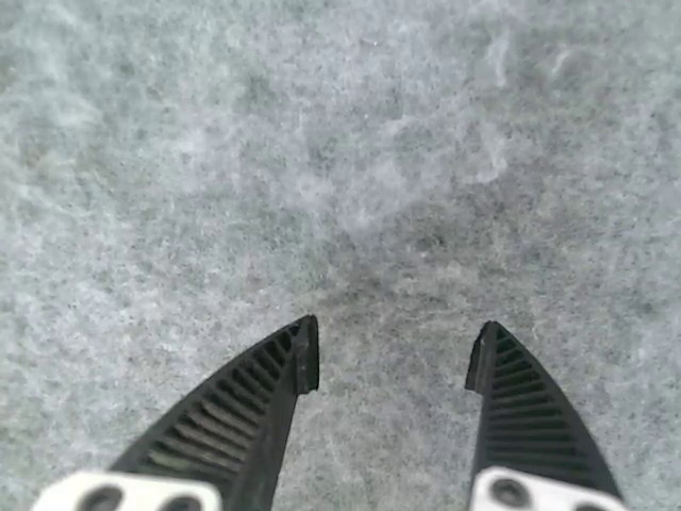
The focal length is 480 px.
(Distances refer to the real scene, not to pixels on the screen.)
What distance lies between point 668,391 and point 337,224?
0.114 meters

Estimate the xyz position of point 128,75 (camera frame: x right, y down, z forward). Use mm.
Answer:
(-56, -47, 132)

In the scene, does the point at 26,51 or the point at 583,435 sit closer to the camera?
the point at 583,435

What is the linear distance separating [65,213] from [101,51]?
4.5 cm

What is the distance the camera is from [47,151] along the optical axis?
133 mm

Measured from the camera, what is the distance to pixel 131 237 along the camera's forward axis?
0.448ft

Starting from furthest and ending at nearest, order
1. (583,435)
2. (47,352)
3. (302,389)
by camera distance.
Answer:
1. (47,352)
2. (302,389)
3. (583,435)

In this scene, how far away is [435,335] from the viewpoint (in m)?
0.143

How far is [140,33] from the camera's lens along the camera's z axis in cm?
13.1

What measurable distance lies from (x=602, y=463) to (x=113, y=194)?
0.130m

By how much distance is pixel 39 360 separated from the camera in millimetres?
139

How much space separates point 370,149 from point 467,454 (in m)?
0.096

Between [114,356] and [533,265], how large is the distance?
0.125 meters

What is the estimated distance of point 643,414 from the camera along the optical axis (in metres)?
0.148

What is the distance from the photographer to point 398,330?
14.2 centimetres

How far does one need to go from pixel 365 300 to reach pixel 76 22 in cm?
10.9

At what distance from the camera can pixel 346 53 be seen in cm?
13.4

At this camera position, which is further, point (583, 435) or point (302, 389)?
point (302, 389)

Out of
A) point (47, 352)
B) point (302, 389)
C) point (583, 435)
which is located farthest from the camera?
point (47, 352)

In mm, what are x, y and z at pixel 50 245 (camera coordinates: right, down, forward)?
(-80, -1, 136)

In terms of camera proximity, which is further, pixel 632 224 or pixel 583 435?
pixel 632 224

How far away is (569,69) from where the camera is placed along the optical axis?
0.137 meters

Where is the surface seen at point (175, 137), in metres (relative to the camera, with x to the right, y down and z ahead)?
(-0.044, -0.031, 0.134)
